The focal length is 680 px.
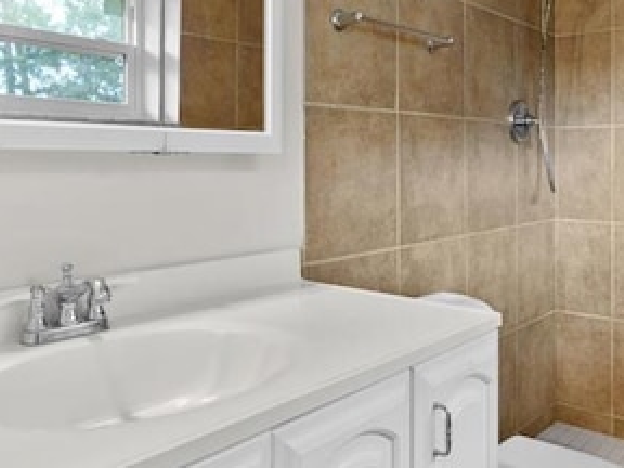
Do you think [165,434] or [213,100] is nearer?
[165,434]

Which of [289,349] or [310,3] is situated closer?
[289,349]

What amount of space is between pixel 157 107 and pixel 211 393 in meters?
0.55

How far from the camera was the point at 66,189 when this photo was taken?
3.98 feet

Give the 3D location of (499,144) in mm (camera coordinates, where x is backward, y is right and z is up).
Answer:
(-2420, 670, 322)

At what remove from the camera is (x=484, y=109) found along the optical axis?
7.62ft

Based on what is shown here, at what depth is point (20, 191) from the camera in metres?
1.15

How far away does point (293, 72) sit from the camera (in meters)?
1.62

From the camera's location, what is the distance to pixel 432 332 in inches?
46.7

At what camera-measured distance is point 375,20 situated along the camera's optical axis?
1.79 m

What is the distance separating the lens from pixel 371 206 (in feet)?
6.09

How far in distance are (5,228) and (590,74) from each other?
2.31 m

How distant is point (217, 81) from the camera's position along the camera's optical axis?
1.44 metres

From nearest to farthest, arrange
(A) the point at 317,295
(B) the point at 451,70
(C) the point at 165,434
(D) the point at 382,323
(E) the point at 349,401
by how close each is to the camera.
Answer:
(C) the point at 165,434 → (E) the point at 349,401 → (D) the point at 382,323 → (A) the point at 317,295 → (B) the point at 451,70

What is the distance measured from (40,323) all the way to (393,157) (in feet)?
3.61

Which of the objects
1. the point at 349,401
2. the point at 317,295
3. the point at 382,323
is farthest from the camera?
the point at 317,295

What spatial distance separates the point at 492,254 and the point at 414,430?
135 cm

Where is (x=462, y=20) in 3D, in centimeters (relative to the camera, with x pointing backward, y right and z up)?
(-220, 49, 69)

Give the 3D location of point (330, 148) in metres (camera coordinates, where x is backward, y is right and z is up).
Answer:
(-1.73, 0.05, 0.22)

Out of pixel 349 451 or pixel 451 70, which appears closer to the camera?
pixel 349 451

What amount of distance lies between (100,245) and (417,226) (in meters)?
1.02

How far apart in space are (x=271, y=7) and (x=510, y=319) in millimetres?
1511

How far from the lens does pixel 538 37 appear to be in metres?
2.65
